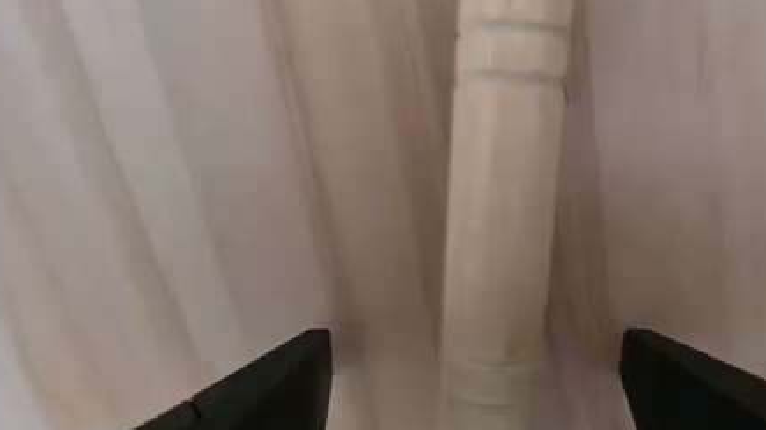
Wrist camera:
1. in the cam frame, jaws up or down toward the hand rake
up
2. Give me the range from the camera to the hand rake. [meters]
0.090
